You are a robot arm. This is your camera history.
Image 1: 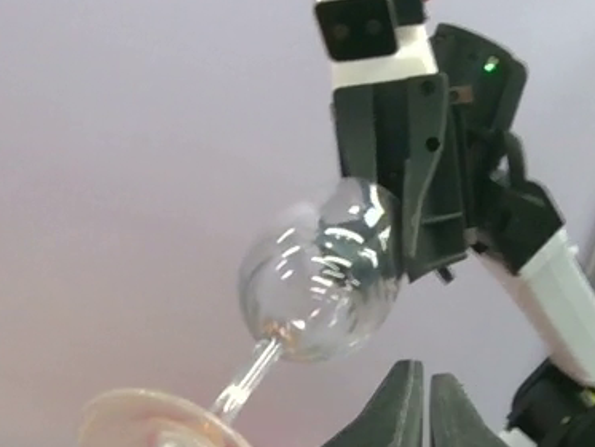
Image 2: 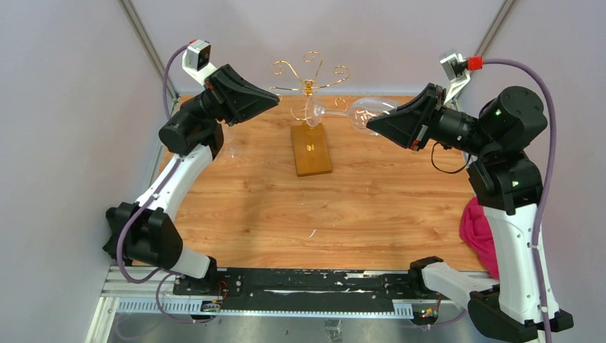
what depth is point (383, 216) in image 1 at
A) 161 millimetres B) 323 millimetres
B)
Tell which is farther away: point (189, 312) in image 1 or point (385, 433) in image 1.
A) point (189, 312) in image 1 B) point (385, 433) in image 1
A)
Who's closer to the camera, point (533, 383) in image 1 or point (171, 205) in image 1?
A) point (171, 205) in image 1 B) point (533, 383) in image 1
B)
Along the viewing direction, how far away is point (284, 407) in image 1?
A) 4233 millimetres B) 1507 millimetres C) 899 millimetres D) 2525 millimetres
C)
